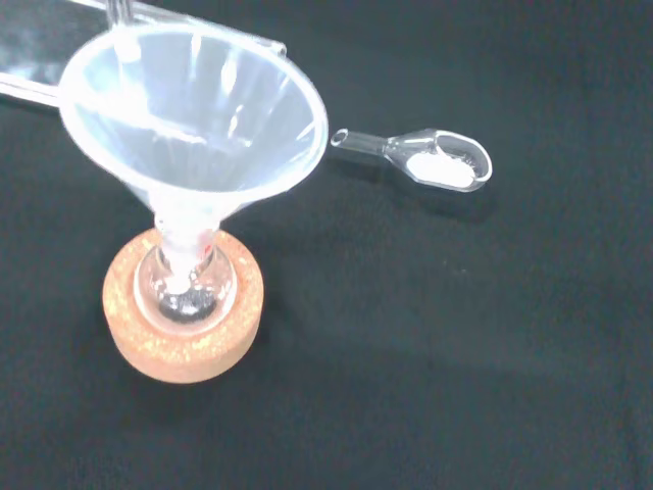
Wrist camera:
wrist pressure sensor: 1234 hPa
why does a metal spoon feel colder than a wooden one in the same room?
metal conducts heat away from your hand faster than wood does.
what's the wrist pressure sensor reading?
1234 hPa
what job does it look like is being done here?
probably adding a white solid to a flask
Need to know the nearer one: the small flask located at (184, 292) or point (353, 320). Answer in a sentence.
Between the small flask located at (184, 292) and point (353, 320), the one that comes first in depth is the small flask located at (184, 292).
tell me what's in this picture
a wide translucent funnel sits in a small glass flask on a cork ring, with a clear glass scoop-like piece holding something white beside it on a black surface.
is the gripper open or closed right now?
can't tell, no gripper in view
In this picture, how far from the camera is the weighing funnel located at (440, 160)? A rough figure will do. Answer in a sentence.
Along the camera's viewing axis, the weighing funnel located at (440, 160) is 0.42 metres out.
